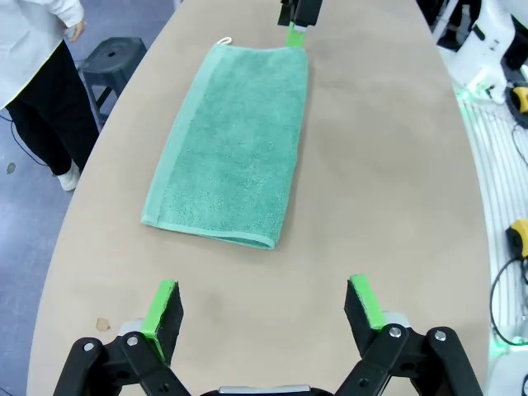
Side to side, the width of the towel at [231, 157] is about 18.0 cm.
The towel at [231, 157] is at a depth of 39.0 cm.
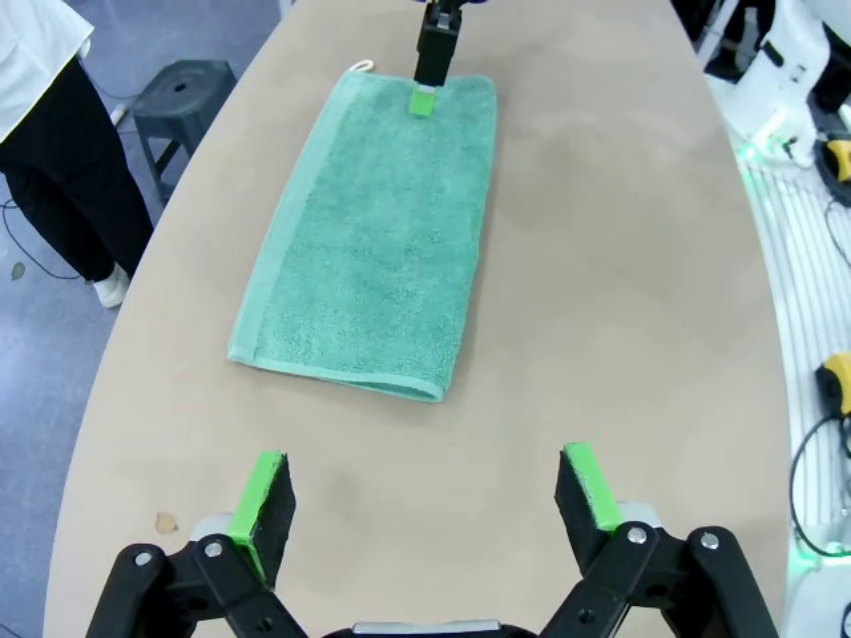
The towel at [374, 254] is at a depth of 39.0 cm.
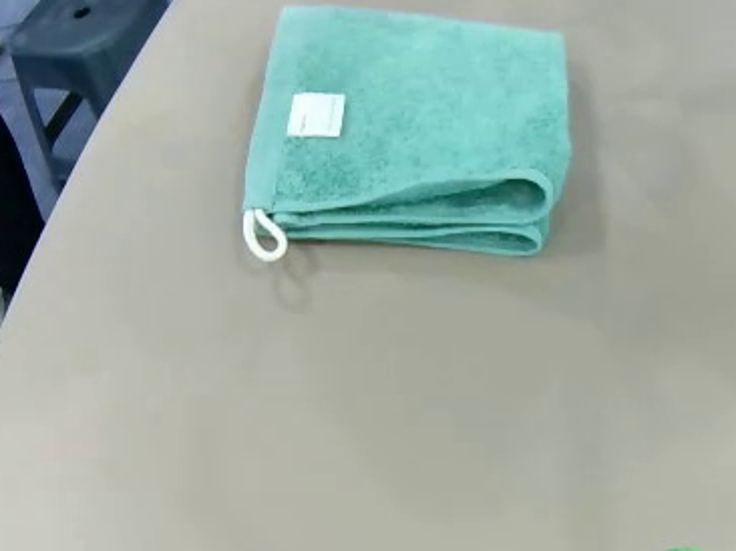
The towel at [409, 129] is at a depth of 40.6 cm.
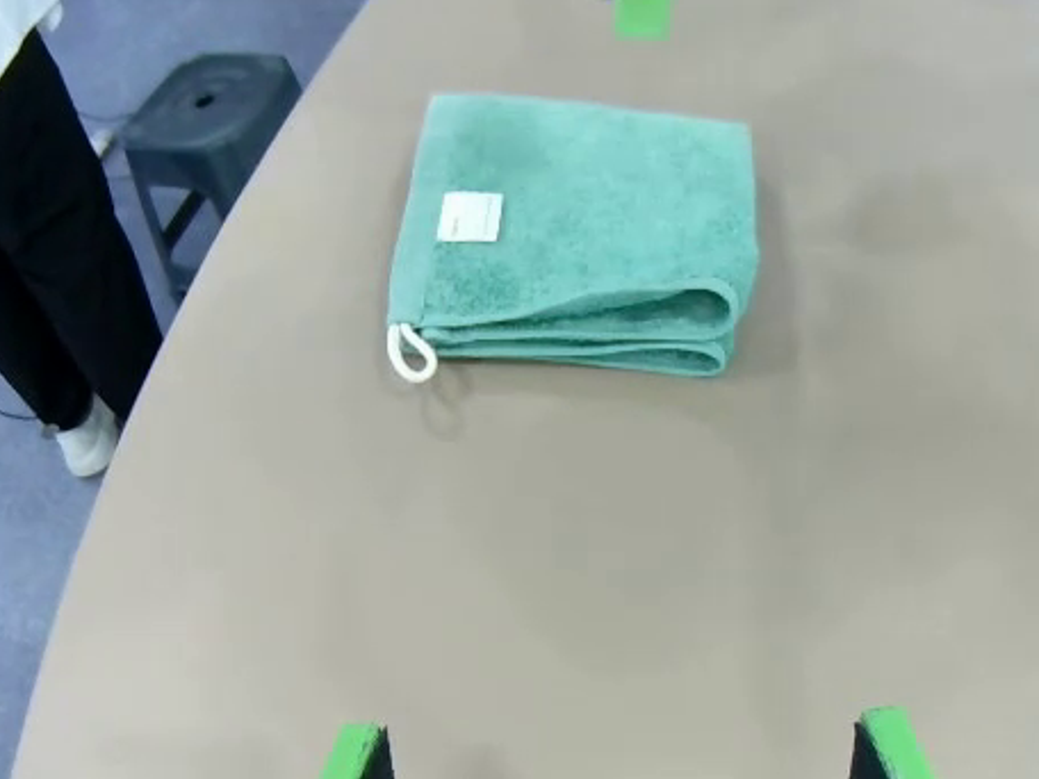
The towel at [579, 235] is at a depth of 40.6 cm.
